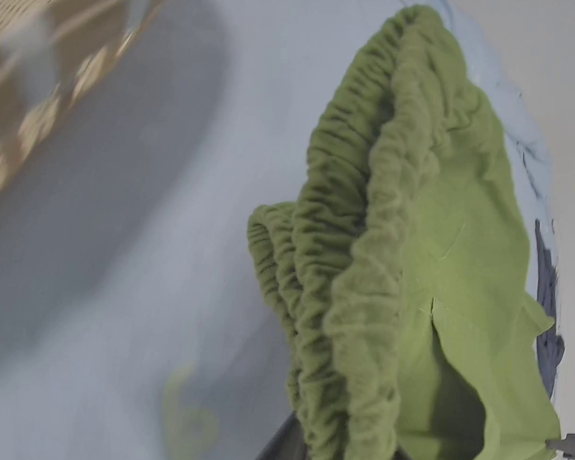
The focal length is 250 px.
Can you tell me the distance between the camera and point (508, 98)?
456mm

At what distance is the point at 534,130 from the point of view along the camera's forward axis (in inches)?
20.75

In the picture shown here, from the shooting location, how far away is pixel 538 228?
47.9cm

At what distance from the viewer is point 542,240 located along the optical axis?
0.491m

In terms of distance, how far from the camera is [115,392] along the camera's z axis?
84 millimetres

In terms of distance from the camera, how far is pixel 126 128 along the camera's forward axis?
119 millimetres
